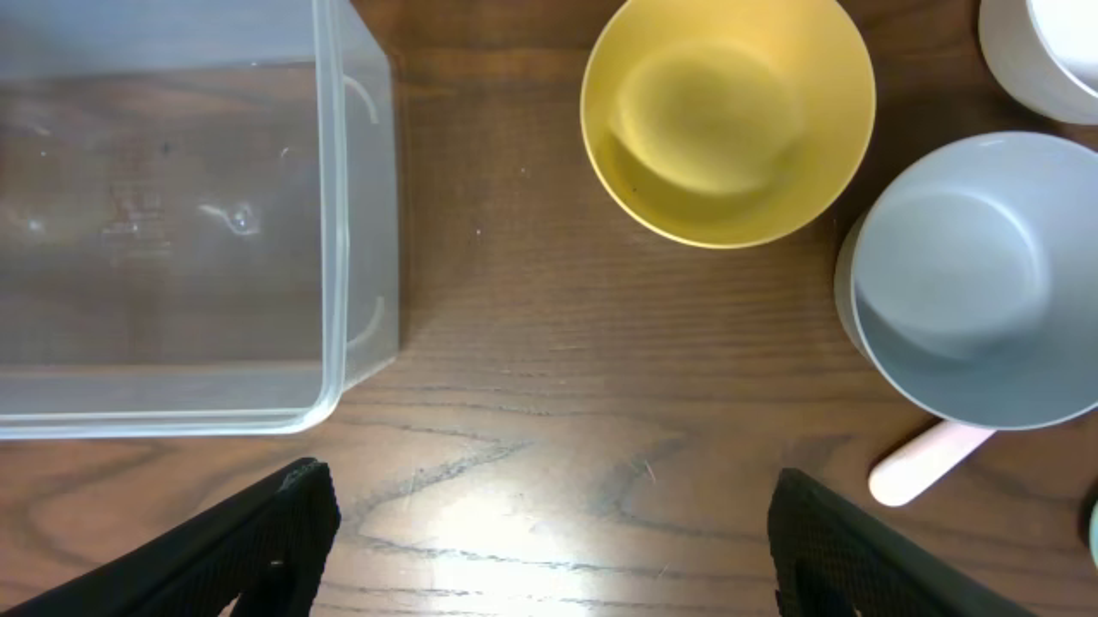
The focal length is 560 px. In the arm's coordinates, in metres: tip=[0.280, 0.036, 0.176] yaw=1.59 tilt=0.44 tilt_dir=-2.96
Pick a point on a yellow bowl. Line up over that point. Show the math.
Yellow bowl: at (729, 101)
Where the gripper would land: (574, 377)
Gap right in the image ≈ 0.075 m
Gap up in the image ≈ 0.136 m
Image right, in the arm's axes = (cos(yaw), sin(yaw)) = (cos(1.59), sin(1.59)) = (-0.019, 1.000)
Image up, in the arm's axes = (-sin(yaw), cos(yaw)) = (-1.000, -0.019)
Move = gap right · image right + gap up · image up = 0.075 · (-0.019, 1.000) + 0.136 · (-1.000, -0.019) = (-0.137, 0.072) m
Goal = tip + move = (0.280, 0.036) + (-0.137, 0.072) = (0.143, 0.108) m
Length of the move = √((-0.137)² + 0.072²) = 0.155 m
Lined up before the move (within 0.02 m)? 0.155 ≥ 0.02, so no
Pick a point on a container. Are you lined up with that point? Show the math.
Container: at (199, 143)
Where the gripper would land: (574, 377)
Gap right in the image ≈ -0.199 m
Gap up in the image ≈ 0.122 m
Image right, in the arm's axes = (cos(yaw), sin(yaw)) = (cos(1.59), sin(1.59)) = (-0.019, 1.000)
Image up, in the arm's axes = (-sin(yaw), cos(yaw)) = (-1.000, -0.019)
Move = gap right · image right + gap up · image up = -0.199 · (-0.019, 1.000) + 0.122 · (-1.000, -0.019) = (-0.118, -0.201) m
Goal = tip + move = (0.280, 0.036) + (-0.118, -0.201) = (0.162, -0.165) m
Length of the move = √((-0.118)² + (-0.201)²) = 0.233 m
Lined up (within 0.02 m)? 0.233 ≥ 0.02, so no
